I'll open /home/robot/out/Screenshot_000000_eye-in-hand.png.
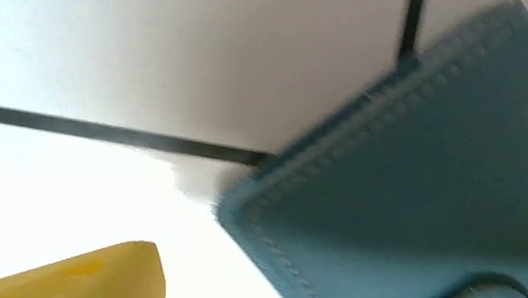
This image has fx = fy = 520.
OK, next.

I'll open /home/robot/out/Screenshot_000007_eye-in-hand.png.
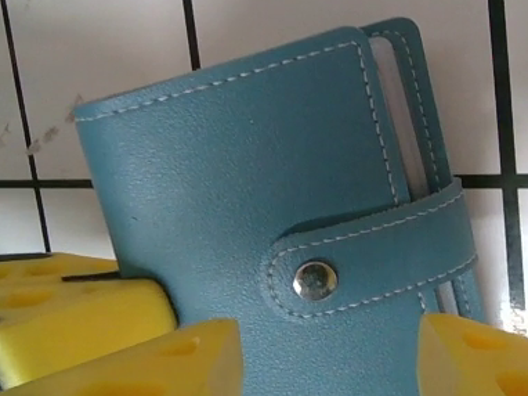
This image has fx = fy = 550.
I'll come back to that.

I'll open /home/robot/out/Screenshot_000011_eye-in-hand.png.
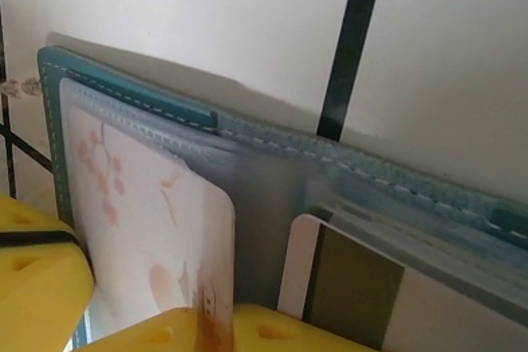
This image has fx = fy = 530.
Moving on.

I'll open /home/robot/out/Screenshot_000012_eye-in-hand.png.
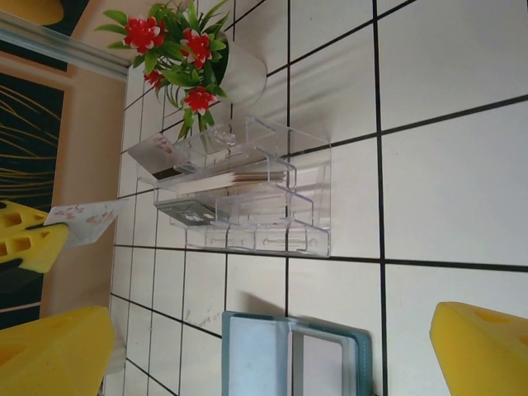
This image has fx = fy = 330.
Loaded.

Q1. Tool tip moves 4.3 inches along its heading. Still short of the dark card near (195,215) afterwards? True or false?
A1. true

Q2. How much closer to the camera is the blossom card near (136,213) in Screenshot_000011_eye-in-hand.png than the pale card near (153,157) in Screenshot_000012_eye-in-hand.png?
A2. 9.0 inches

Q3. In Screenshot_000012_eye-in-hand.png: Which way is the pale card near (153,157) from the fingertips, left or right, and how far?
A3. 4.6 inches left

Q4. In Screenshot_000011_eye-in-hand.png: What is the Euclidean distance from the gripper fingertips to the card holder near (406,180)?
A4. 1.7 inches

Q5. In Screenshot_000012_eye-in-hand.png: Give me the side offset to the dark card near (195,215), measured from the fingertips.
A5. 3.0 inches left

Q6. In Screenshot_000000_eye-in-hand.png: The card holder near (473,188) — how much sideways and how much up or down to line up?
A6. 1.0 inches right, 0.1 inches up

